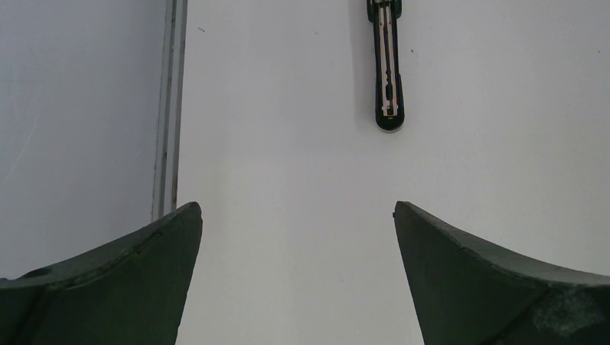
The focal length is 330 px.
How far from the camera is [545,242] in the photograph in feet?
0.95

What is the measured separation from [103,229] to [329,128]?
0.27 meters

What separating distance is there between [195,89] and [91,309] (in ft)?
1.24

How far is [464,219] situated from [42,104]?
16.13 inches

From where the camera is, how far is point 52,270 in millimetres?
75

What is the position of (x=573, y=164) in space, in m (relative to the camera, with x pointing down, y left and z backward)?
(-0.007, -0.241, -0.296)

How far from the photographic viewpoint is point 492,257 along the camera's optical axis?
8.3 cm

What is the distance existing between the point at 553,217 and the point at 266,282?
10.81 inches

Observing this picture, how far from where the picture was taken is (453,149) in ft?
1.06

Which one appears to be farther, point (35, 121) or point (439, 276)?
point (35, 121)

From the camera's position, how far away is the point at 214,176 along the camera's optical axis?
38.2 centimetres

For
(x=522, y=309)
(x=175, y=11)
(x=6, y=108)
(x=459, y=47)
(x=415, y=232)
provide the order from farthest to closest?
(x=175, y=11) > (x=459, y=47) > (x=6, y=108) > (x=415, y=232) > (x=522, y=309)

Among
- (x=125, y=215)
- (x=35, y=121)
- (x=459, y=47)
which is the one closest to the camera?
(x=35, y=121)

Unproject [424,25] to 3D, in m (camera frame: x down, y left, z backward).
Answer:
(-0.159, -0.130, -0.358)

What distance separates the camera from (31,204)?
291 millimetres

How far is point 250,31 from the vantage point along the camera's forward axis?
0.41 meters

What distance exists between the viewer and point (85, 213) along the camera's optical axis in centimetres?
34.4

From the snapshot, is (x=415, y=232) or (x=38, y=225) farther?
(x=38, y=225)

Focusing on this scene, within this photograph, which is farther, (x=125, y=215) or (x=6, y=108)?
(x=125, y=215)

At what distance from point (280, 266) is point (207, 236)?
92mm

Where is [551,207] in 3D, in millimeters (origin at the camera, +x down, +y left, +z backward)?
(31, -220, -293)

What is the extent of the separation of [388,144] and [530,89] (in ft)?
0.47

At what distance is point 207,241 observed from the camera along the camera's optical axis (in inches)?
14.47
